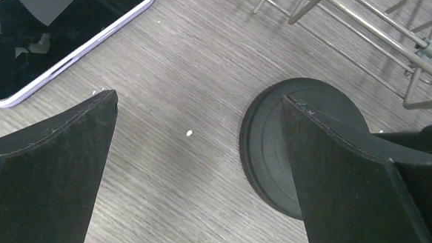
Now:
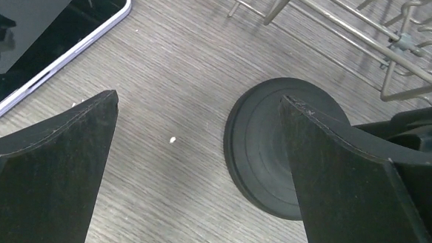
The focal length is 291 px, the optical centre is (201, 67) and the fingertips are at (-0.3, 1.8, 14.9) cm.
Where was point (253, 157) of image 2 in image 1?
[269, 155]
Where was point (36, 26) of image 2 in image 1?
[59, 12]
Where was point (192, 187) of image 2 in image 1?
[206, 181]
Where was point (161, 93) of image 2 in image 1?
[180, 86]
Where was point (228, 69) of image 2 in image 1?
[248, 65]
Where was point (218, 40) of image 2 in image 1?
[240, 36]
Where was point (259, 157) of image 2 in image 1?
[275, 156]
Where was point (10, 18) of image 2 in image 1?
[34, 3]
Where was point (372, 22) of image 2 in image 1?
[399, 27]
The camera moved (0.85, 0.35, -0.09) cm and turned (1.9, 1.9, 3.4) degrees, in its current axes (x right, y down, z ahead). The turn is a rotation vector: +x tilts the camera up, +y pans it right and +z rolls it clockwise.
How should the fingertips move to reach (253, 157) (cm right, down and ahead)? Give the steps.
In image 1: (269, 155)
Lens distortion: small
With the camera's turn undone = (269, 155) rotated by (-1.9, -1.9, -3.4) degrees = (265, 161)
Shift in x = 265 - 253 = 12 px
Pixels from centre = 265 - 201 = 64 px
Depth = (focal length * move right - pixels from centre * move ahead) / shift = (291 * 0.85 - 64 * (-0.09)) / 12 = (247.35 - (-5.76)) / 12 = 253.11 / 12 = 21.1 cm
Right of the camera = (x - centre x) * depth / focal length = (253 - 201) * 21.1 / 291 = 3.8 cm
Down from the camera = (y - centre y) * depth / focal length = (157 - 67) * 21.1 / 291 = 6.5 cm
From the fingertips = (right, down, depth) - fingertips = (3.8, 6.5, 21.1) - (-0.3, 1.8, 14.9) = (4.1, 4.7, 6.2) cm
Between the fingers? no
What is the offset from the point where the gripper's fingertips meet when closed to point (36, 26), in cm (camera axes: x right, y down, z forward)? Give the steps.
In image 1: (59, 12)
Lens distortion: small
With the camera's turn undone = (59, 12) rotated by (-1.9, -1.9, -3.4) degrees = (45, 30)
Shift in x = 45 - 36 = 9 px, too small to triangulate
Depth by eye: about 22.0 cm
Right of the camera: about -12.6 cm
Down from the camera: about -3.2 cm
From the fingertips = (right, down, depth) - fingertips = (-12.6, -3.2, 22.0) - (-0.3, 1.8, 14.9) = (-12.3, -5.0, 7.1) cm
Between the fingers? no
